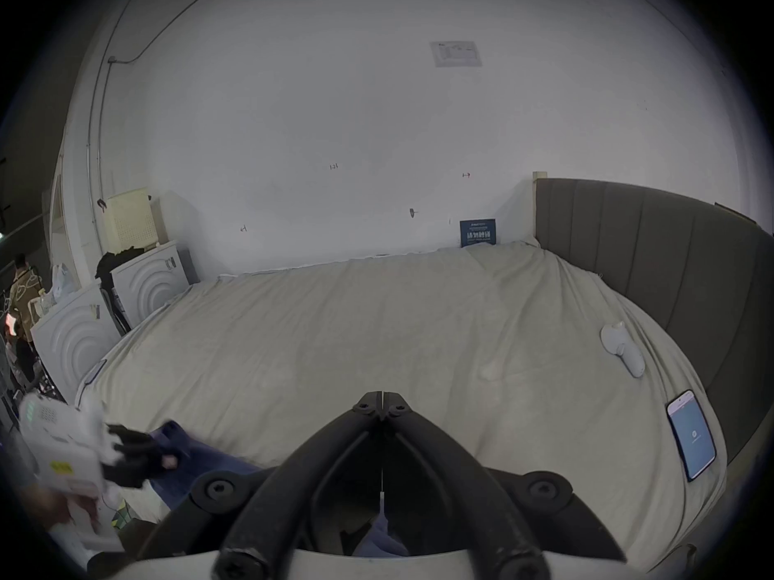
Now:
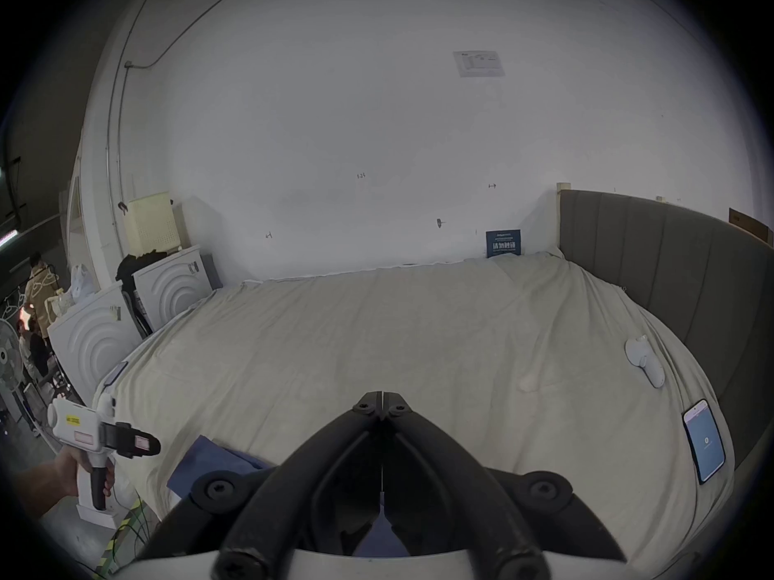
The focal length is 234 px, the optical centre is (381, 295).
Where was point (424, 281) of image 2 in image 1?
[394, 270]
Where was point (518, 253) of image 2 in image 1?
[493, 242]
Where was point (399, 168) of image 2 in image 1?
[372, 158]
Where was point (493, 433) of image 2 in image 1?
[451, 423]
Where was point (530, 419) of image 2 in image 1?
[492, 409]
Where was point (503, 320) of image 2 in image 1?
[470, 307]
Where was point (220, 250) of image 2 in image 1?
[196, 244]
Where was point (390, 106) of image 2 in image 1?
[364, 97]
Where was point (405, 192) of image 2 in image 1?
[377, 182]
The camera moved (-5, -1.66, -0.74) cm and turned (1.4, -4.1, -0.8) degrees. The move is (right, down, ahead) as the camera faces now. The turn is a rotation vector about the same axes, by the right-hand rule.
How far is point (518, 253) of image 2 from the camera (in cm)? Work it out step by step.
Same point in image 1: (493, 242)
Lens distortion: too large to triangulate
Depth ≈ 104.0 cm
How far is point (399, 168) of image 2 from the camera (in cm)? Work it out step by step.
Same point in image 1: (372, 158)
Lens distortion: too large to triangulate
Depth ≈ 100.2 cm
